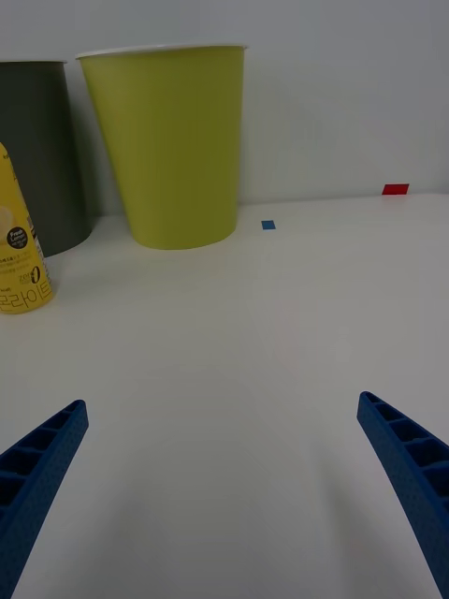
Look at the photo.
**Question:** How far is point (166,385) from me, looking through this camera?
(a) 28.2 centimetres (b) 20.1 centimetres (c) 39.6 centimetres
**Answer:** a

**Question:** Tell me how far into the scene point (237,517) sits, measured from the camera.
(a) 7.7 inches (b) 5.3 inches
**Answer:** a

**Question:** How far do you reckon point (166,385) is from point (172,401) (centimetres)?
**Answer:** 1.8 centimetres.

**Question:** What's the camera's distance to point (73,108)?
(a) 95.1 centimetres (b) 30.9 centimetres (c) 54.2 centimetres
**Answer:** c

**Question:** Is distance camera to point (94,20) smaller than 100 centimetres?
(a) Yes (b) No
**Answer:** a

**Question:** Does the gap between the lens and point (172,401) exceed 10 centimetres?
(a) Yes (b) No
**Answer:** a

